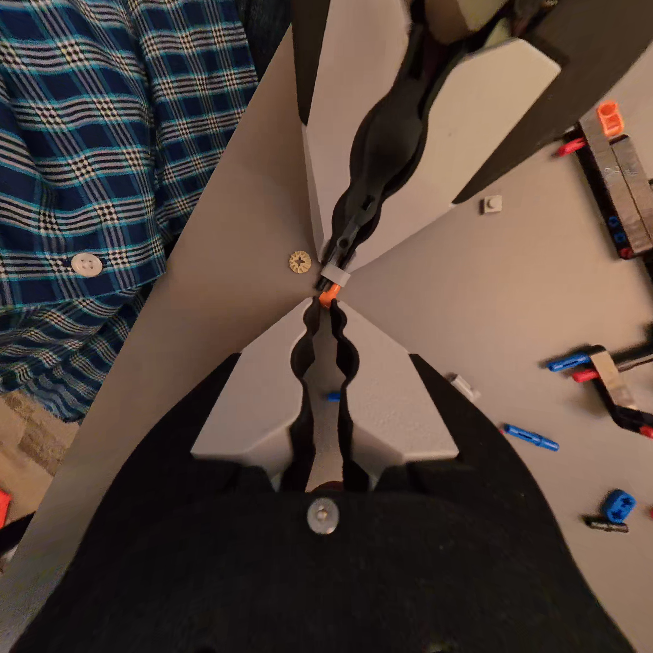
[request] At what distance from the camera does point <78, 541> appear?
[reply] 19.0 centimetres
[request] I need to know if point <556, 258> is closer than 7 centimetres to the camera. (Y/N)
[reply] N
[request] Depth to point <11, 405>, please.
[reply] 108.4 centimetres
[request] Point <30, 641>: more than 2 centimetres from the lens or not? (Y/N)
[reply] Y
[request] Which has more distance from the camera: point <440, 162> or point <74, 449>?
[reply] point <74, 449>
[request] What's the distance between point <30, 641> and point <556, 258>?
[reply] 20.1 centimetres
